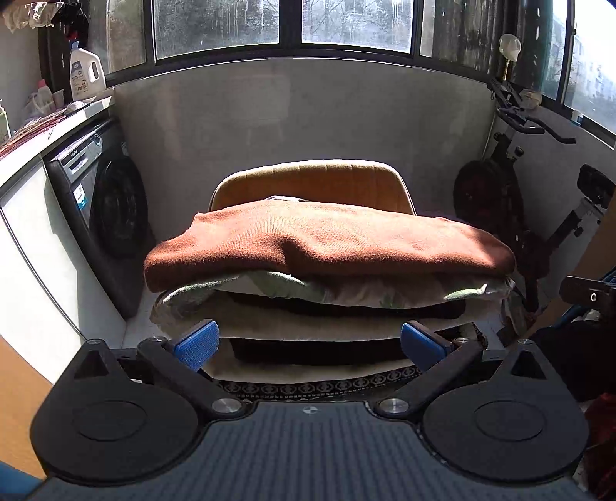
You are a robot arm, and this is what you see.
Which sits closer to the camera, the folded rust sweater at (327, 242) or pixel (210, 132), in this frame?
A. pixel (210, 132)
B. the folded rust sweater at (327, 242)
B
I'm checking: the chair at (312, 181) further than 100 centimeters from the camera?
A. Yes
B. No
B
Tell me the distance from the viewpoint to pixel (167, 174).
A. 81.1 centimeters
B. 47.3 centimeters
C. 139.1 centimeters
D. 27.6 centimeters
C
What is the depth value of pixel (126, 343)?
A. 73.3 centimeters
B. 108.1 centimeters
B
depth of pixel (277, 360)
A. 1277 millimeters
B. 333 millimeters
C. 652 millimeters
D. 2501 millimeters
B
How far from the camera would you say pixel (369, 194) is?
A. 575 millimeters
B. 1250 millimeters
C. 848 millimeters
A
